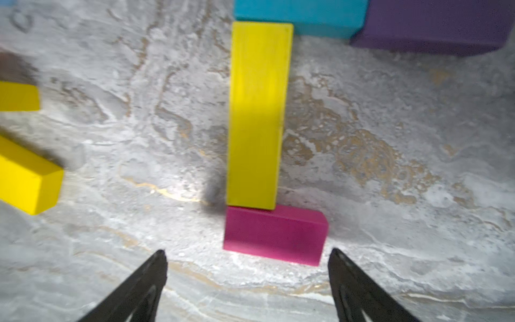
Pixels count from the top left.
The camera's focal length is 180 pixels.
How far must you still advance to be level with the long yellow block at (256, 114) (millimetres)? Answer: 33
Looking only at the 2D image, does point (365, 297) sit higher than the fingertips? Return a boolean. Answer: false
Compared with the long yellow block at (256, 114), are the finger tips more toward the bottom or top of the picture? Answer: bottom
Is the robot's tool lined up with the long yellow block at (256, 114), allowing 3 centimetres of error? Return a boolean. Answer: false
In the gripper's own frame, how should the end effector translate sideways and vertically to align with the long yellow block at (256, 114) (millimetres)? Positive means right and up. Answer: 2, 64
